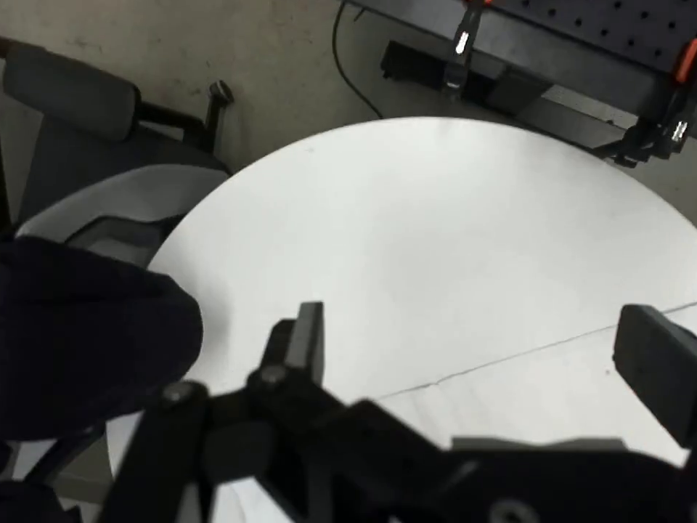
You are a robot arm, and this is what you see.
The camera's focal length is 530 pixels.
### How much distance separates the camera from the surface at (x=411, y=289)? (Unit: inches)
Looks like 28.0 in.

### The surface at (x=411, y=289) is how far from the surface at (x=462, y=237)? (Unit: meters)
Close to 0.097 m.

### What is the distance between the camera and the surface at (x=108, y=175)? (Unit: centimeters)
119.2 cm or so.

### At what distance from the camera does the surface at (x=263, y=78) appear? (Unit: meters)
1.658 m from the camera.

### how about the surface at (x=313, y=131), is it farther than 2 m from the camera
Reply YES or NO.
NO

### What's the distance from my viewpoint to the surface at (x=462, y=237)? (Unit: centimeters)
Roughly 68.9 cm from the viewpoint.

